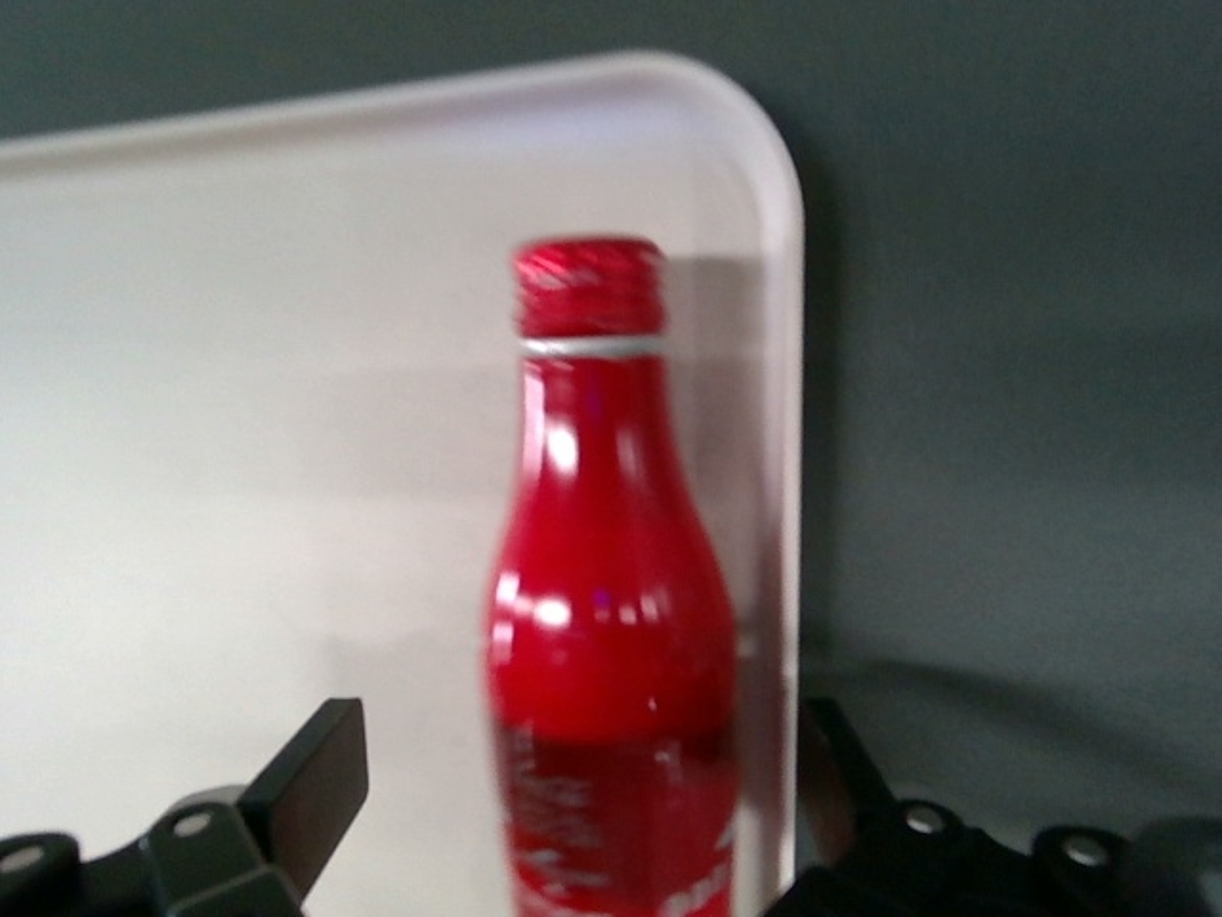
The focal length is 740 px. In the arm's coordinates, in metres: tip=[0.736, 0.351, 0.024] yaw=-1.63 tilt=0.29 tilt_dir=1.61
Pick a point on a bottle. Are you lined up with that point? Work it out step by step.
Bottle: at (611, 631)
Where the gripper would land: (573, 712)
Offset right in the image ≈ 0.012 m
Offset up in the image ≈ 0.023 m
Image right, in the arm's axes = (cos(yaw), sin(yaw)) = (cos(-1.63), sin(-1.63)) = (-0.059, -0.998)
Image up, in the arm's axes = (-sin(yaw), cos(yaw)) = (0.998, -0.059)
Move = offset right × image right + offset up × image up = 0.012 × (-0.059, -0.998) + 0.023 × (0.998, -0.059) = (0.022, -0.013) m
New position = tip + move = (0.736, 0.351) + (0.022, -0.013) = (0.758, 0.338) m
Length of the move = √(0.022² + (-0.013)²) = 0.026 m
Lined up (within 0.02 m)? 0.026 ≥ 0.02, so no
